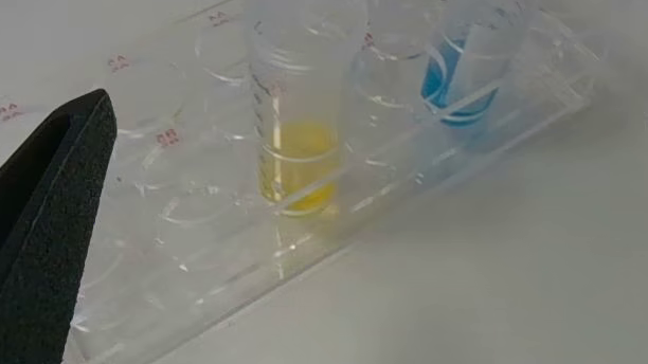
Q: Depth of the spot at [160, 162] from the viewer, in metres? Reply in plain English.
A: Looks like 0.288 metres.
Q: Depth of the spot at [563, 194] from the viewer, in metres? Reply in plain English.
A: Looks like 0.287 metres.
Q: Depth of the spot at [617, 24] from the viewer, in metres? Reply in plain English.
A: Looks like 0.341 metres.
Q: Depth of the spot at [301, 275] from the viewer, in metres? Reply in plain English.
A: Looks like 0.266 metres.
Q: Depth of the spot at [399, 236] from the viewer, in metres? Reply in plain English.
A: Looks like 0.276 metres.
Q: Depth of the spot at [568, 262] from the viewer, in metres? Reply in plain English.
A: Looks like 0.271 metres.
